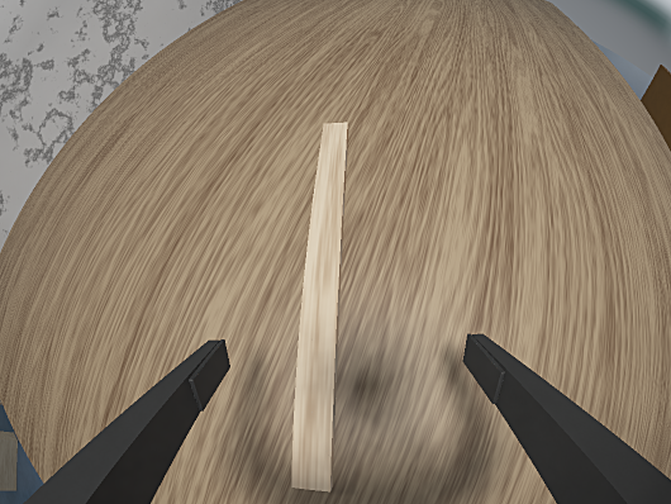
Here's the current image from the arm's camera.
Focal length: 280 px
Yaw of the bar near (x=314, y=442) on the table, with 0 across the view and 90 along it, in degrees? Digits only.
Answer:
87
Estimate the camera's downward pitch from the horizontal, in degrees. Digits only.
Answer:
62
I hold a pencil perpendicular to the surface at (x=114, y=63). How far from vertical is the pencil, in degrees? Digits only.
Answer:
90
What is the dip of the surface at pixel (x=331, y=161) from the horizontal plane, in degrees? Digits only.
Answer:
0
